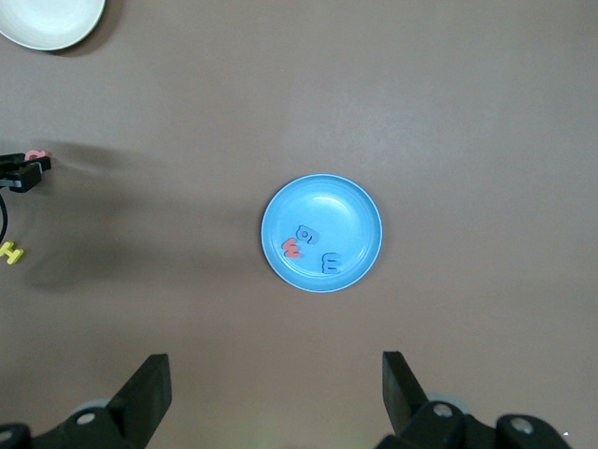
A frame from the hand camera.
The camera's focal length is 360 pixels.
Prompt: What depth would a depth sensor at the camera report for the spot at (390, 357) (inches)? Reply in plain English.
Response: Around 5.7in.

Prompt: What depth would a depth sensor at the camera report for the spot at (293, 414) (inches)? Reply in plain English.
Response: Around 26.5in.

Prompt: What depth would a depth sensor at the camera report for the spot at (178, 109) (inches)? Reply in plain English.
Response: Around 23.0in.

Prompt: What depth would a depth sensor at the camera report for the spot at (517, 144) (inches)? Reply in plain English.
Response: Around 23.3in.

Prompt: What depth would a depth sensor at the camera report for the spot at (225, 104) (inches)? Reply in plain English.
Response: Around 22.9in.

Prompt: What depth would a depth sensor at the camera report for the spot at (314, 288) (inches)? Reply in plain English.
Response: Around 24.0in.

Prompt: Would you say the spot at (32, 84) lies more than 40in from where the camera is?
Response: no

